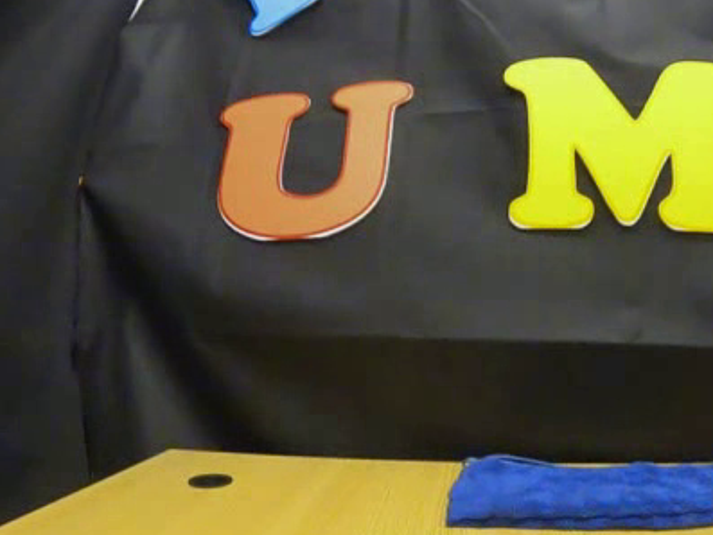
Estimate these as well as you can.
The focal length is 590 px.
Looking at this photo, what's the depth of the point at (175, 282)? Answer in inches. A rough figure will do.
I'd estimate 32 in.
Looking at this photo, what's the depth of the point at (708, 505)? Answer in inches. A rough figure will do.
I'd estimate 15 in.
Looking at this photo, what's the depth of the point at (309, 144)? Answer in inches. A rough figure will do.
I'd estimate 32 in.
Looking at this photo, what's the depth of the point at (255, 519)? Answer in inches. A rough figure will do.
I'd estimate 18 in.
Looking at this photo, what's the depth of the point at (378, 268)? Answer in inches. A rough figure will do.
I'd estimate 28 in.
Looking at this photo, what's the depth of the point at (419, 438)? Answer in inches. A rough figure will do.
I'd estimate 26 in.
